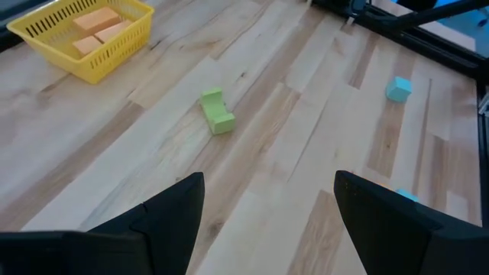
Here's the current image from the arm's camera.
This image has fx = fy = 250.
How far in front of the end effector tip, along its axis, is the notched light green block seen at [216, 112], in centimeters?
The notched light green block seen at [216, 112] is 24.9 cm ahead.

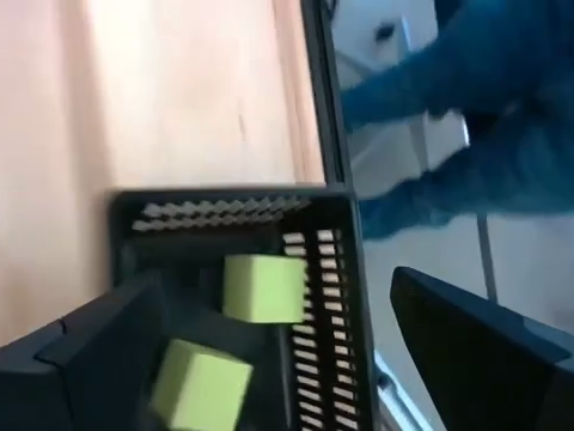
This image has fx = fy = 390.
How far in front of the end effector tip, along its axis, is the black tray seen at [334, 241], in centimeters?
The black tray seen at [334, 241] is 7.4 cm ahead.

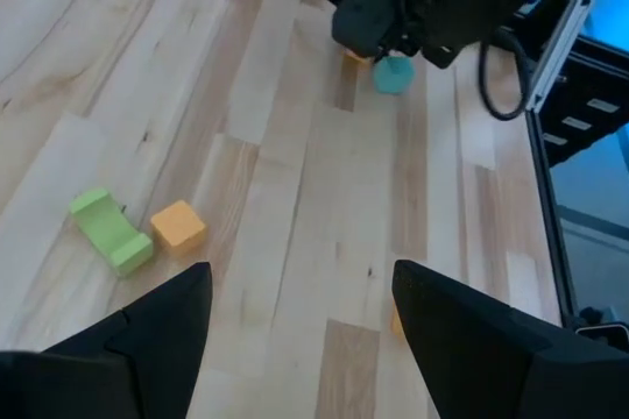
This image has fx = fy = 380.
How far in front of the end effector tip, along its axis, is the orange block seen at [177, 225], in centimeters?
The orange block seen at [177, 225] is 16.1 cm ahead.

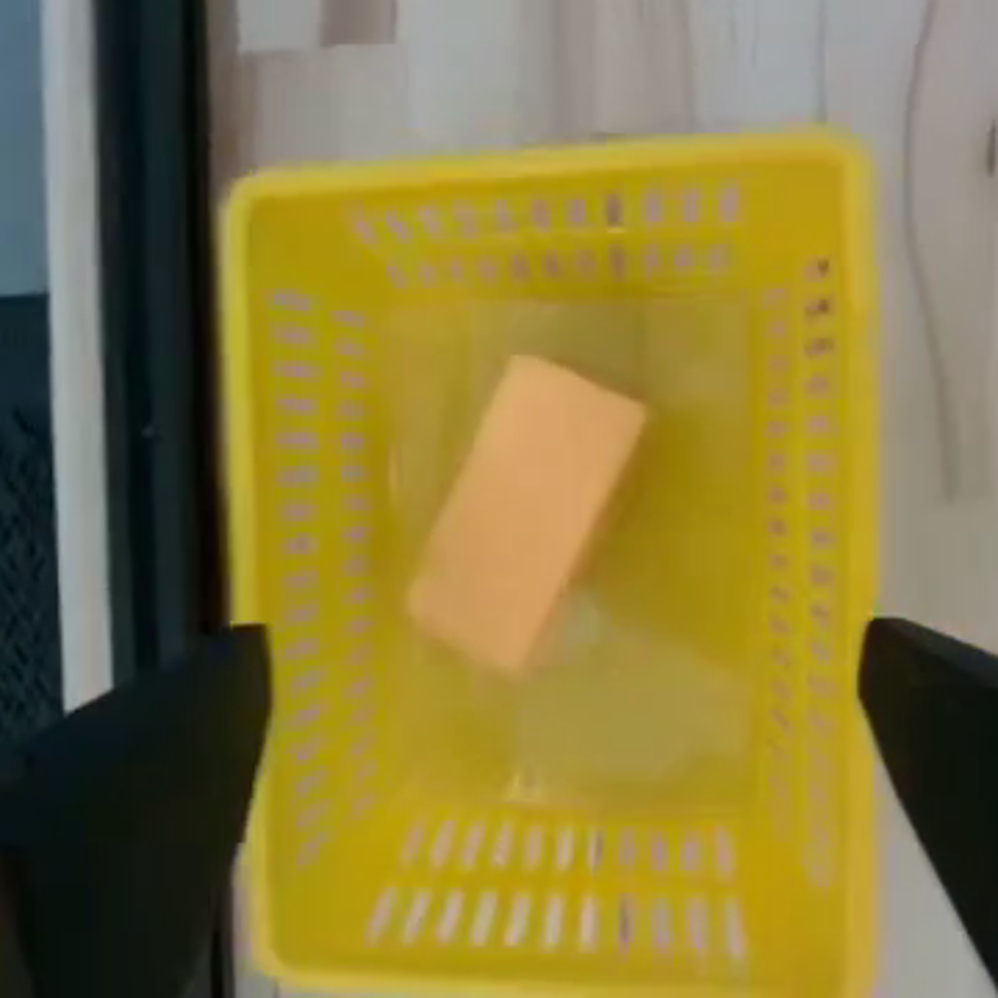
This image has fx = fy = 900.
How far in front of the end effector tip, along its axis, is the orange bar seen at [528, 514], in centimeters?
The orange bar seen at [528, 514] is 7.3 cm ahead.

